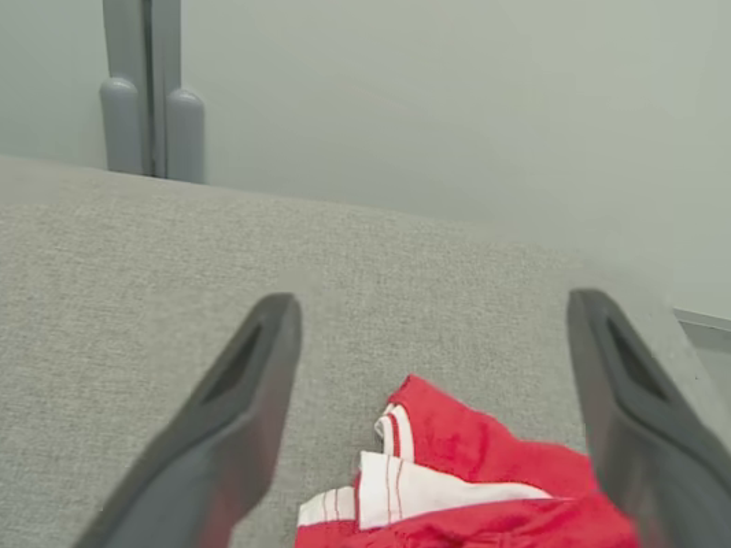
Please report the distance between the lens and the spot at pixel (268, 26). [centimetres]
70.7 cm.
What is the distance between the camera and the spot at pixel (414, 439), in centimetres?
30.1 cm.
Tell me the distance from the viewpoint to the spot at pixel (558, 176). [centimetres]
79.3 cm.
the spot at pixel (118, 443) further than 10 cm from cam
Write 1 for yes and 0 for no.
1
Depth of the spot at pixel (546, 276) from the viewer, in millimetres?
458 mm.
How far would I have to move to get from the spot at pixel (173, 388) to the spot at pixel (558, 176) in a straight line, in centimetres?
59.3 cm.
